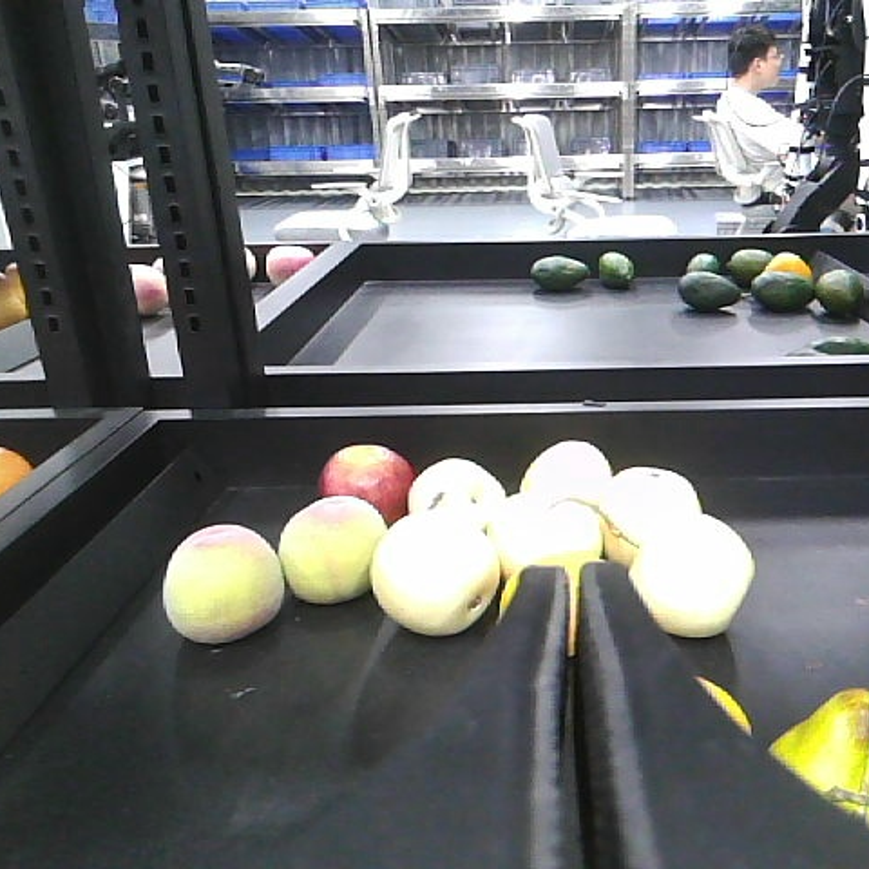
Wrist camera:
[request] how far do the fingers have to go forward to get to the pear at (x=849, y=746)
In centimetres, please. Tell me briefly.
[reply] Approximately 21.7 centimetres.
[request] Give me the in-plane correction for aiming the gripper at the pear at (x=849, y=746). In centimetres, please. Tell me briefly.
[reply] Move 12.8 centimetres right and 21.4 centimetres down to align with the pear at (x=849, y=746).
